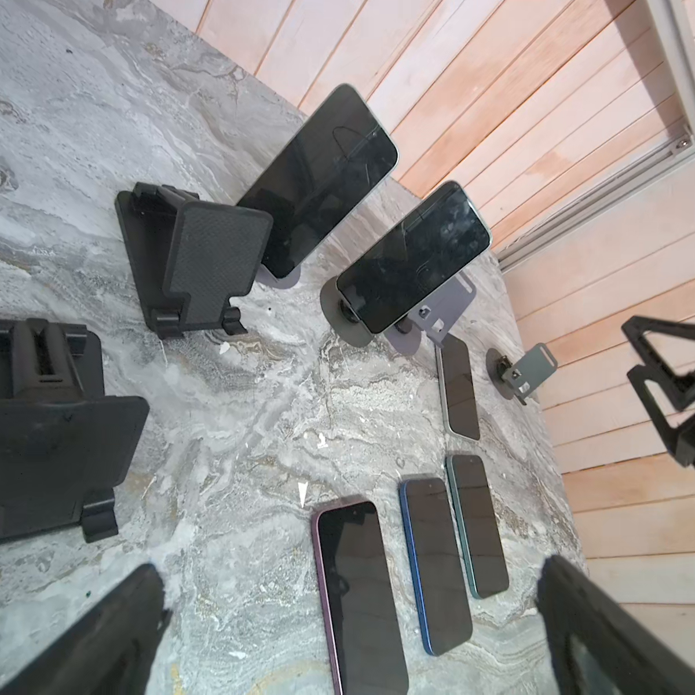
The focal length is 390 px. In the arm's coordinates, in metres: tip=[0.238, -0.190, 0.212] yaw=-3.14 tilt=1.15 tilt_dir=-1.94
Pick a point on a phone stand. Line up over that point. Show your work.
Phone stand: at (38, 440)
Where the gripper would land: (123, 603)
Error right in the picture ≈ -0.068 m
Error up in the picture ≈ 0.052 m
Picture right, in the arm's axes = (cos(yaw), sin(yaw)) = (cos(-3.14), sin(-3.14)) = (-1.000, -0.002)
Picture up, in the arm's axes = (-sin(yaw), cos(yaw)) = (0.002, -1.000)
Move = error right × picture right + error up × picture up = -0.068 × (-1.000, -0.002) + 0.052 × (0.002, -1.000) = (0.068, -0.052) m
Goal = tip + move = (0.238, -0.190) + (0.068, -0.052) = (0.306, -0.242) m
Distance to move = √(0.068² + (-0.052)²) = 0.086 m
Lined up before moving (within 0.02 m)? 0.086 ≥ 0.02, so no
